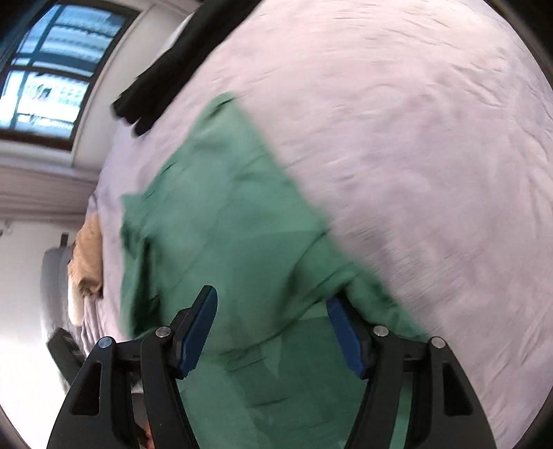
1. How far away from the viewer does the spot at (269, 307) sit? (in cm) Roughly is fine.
15
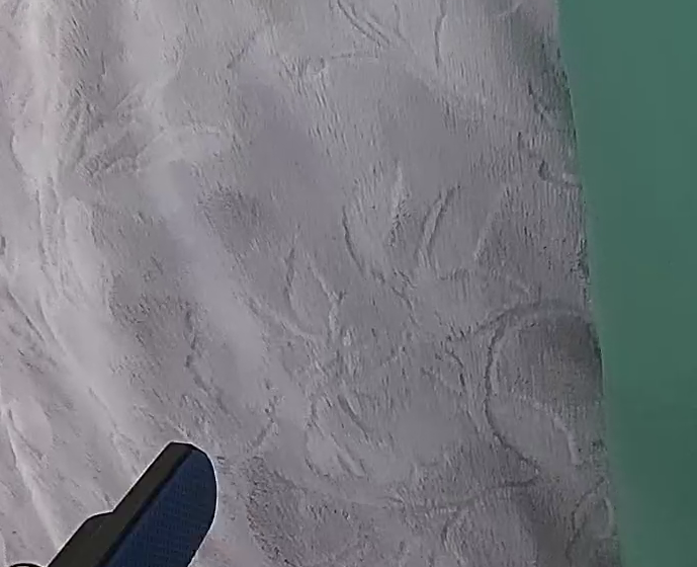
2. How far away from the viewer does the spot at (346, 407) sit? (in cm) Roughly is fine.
21
